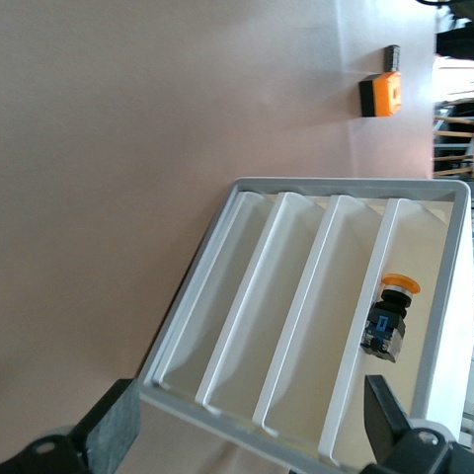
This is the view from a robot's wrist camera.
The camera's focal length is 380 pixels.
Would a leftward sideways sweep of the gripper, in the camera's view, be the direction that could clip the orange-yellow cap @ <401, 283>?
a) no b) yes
a

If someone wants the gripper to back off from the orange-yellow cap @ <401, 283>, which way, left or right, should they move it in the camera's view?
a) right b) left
b

